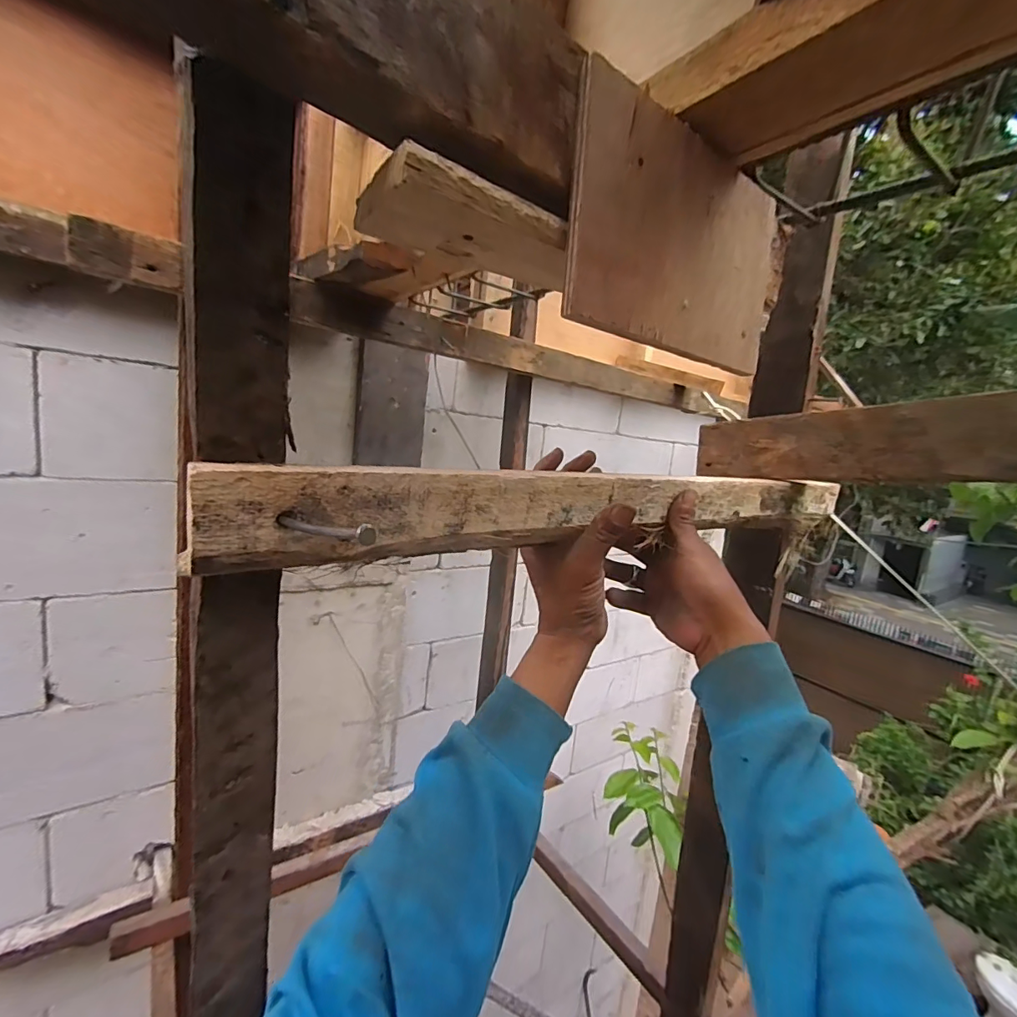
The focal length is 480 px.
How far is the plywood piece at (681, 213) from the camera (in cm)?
31.2
